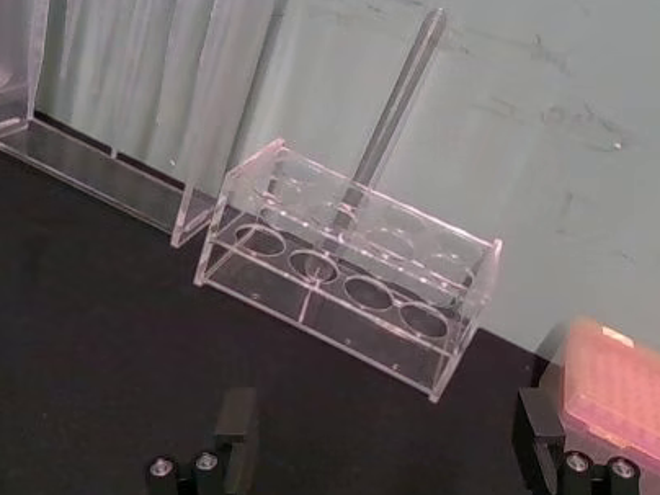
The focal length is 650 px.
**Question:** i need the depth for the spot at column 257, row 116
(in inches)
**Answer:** 17.0 inches

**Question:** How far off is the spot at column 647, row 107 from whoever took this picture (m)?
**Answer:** 0.346 meters

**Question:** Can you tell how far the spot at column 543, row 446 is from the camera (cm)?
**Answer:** 14.7 centimeters

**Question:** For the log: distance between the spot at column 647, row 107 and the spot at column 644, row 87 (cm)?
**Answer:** 1.1 centimeters

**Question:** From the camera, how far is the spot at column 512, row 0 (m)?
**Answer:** 0.346 meters

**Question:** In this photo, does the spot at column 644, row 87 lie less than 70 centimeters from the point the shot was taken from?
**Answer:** Yes

